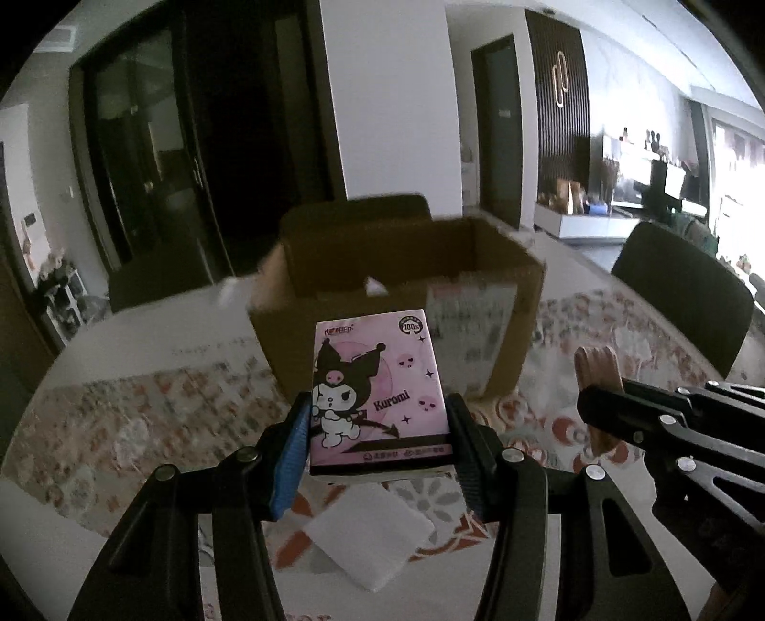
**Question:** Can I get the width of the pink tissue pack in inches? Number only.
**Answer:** 2.0

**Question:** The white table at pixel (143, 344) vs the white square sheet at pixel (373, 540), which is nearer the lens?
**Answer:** white square sheet

